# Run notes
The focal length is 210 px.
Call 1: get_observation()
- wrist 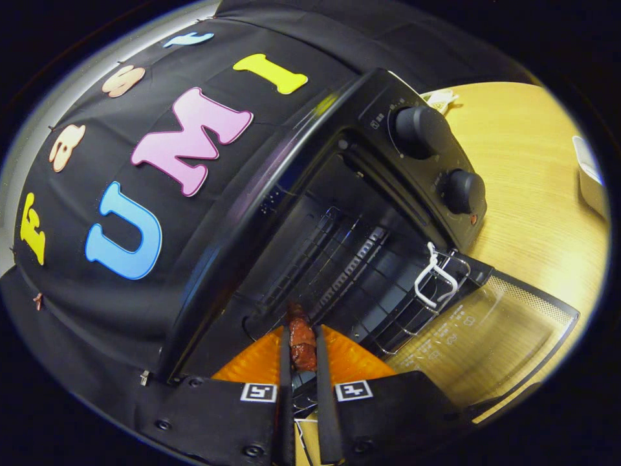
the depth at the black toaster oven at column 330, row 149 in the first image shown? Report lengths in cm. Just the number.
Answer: 10
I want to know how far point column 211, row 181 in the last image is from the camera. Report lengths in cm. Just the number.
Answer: 59
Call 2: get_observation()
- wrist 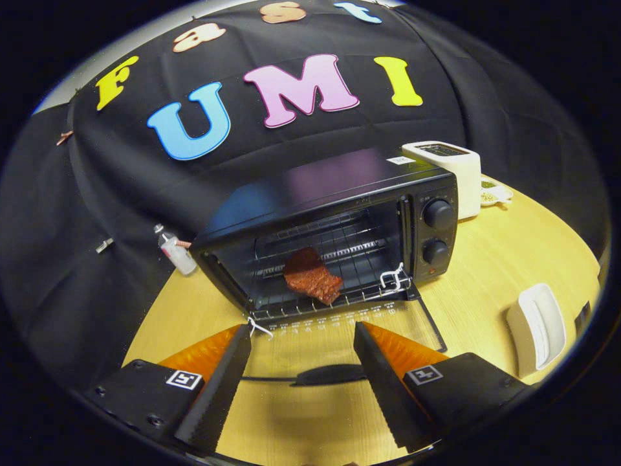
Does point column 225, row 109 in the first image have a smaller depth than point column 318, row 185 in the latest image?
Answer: no
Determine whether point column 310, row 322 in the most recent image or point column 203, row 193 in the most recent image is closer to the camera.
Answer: point column 310, row 322 in the most recent image
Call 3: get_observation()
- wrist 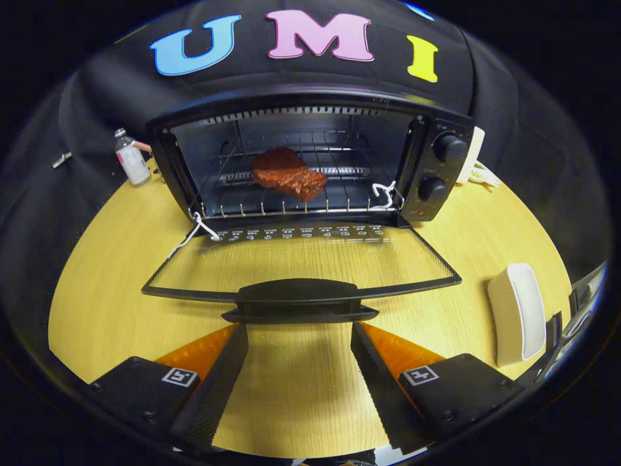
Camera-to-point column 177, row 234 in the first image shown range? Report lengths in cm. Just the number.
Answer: 59
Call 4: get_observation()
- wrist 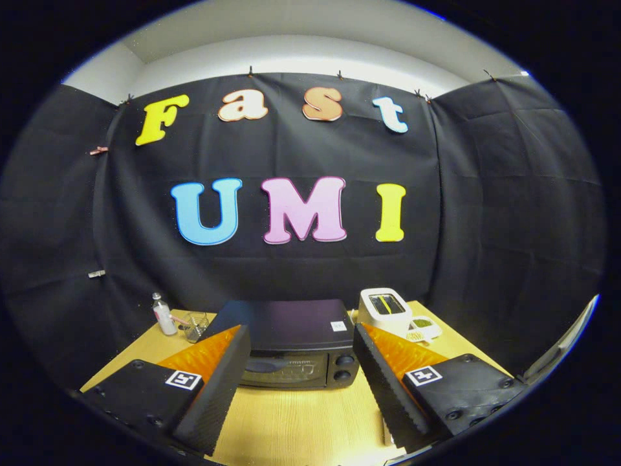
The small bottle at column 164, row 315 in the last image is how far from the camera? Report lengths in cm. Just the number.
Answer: 56
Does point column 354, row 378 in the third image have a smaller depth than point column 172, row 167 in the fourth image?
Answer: yes
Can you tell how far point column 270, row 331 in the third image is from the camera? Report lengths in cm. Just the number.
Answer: 19
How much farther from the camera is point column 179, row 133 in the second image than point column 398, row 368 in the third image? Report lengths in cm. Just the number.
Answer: 52
